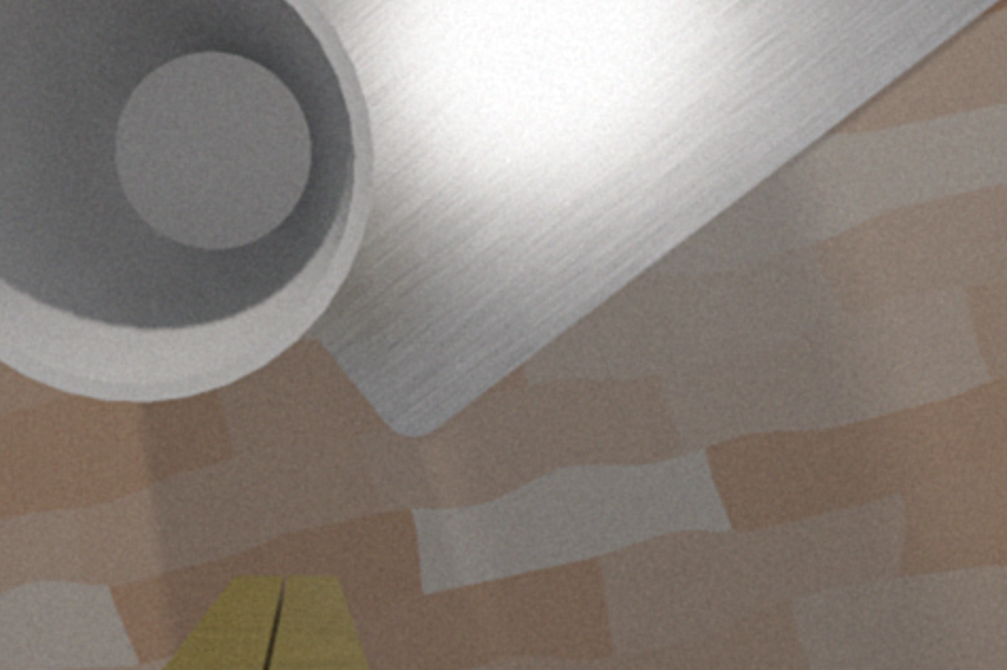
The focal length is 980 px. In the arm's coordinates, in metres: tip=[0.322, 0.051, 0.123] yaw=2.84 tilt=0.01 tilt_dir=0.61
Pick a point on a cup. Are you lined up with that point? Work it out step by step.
Cup: at (130, 155)
Going straight down, the gripper lands at: (320, 409)
Error right in the picture ≈ -0.045 m
Error up in the picture ≈ 0.064 m
Picture right, in the arm's axes = (cos(yaw), sin(yaw)) = (cos(2.84), sin(2.84)) = (-0.955, 0.297)
Picture up, in the arm's axes = (-sin(yaw), cos(yaw)) = (-0.297, -0.955)
Move = error right × picture right + error up × picture up = -0.045 × (-0.955, 0.297) + 0.064 × (-0.297, -0.955) = (0.024, -0.074) m
Goal = tip + move = (0.322, 0.051) + (0.024, -0.074) = (0.346, -0.023) m
Distance to move = √(0.024² + (-0.074)²) = 0.078 m
Lined up (within 0.02 m)? 0.078 ≥ 0.02, so no
